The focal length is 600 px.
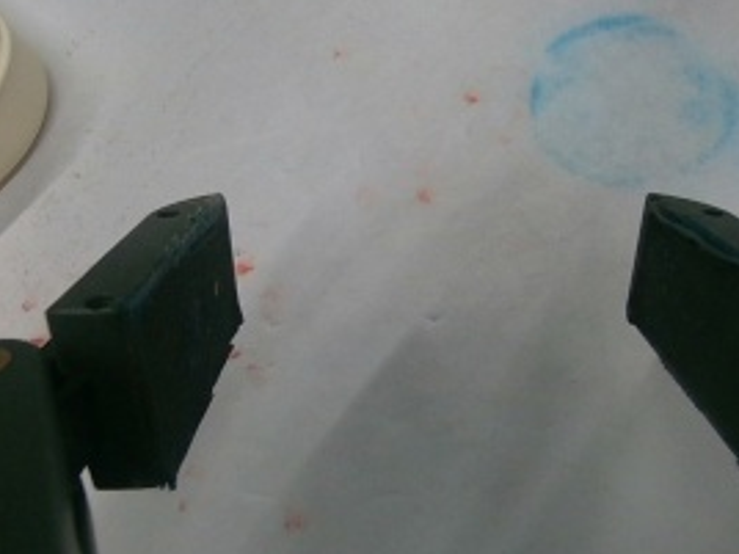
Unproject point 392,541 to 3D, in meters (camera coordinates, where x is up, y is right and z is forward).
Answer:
(-0.049, 0.005, 0.111)

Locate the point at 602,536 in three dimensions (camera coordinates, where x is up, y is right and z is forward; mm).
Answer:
(-45, 41, 103)

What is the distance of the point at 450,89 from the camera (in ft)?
0.487

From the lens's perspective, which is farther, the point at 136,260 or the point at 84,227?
the point at 84,227

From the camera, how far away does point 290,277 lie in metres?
0.139

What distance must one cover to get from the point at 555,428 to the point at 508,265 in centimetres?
3.5

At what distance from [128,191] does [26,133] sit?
0.127 feet

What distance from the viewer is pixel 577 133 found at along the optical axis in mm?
134

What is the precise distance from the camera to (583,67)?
0.141 metres

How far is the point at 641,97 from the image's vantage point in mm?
134

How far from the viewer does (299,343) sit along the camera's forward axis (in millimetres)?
132

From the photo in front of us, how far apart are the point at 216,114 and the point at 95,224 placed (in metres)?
0.043

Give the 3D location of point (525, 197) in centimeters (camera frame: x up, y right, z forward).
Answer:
(1.8, 3.5, 13.2)

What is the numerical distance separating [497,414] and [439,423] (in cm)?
1.1

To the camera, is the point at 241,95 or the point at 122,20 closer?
the point at 241,95

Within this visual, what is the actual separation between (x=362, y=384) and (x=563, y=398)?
40 mm

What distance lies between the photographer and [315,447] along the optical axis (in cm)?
12.2

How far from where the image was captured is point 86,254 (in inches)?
6.16

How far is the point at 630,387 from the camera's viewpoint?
11.1cm

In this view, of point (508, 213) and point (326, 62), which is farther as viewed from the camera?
point (326, 62)

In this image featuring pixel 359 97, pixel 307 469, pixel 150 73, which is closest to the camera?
pixel 307 469

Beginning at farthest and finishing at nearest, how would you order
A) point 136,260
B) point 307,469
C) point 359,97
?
1. point 359,97
2. point 307,469
3. point 136,260

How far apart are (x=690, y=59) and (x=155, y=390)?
13.4 cm
